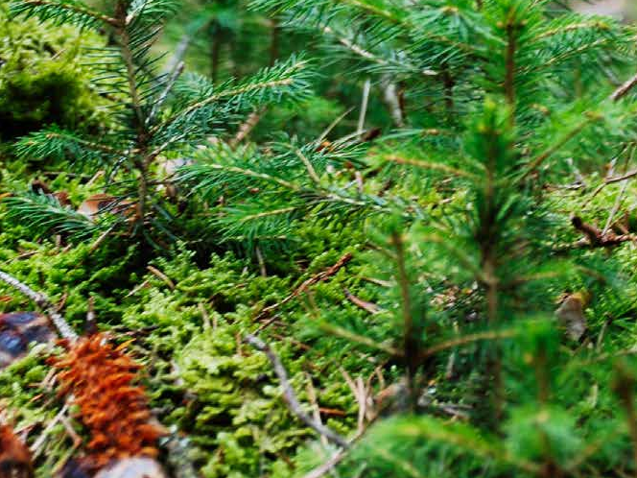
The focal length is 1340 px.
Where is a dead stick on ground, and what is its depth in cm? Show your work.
Location: (292, 395)
Opposite edges: (247, 333), (337, 446)
Span in pixels = √((337 - 247)² + (446 - 333)²) = 144 px
Real span ≈ 5.9 cm
Distance from the camera = focal length × real span / span in pixels = 1340 × 5.9 / 144 = 54.9 cm
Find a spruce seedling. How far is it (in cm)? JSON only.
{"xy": [138, 95], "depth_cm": 63.0}
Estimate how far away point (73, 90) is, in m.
0.738
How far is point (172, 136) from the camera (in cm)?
63.2
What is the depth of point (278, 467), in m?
0.547
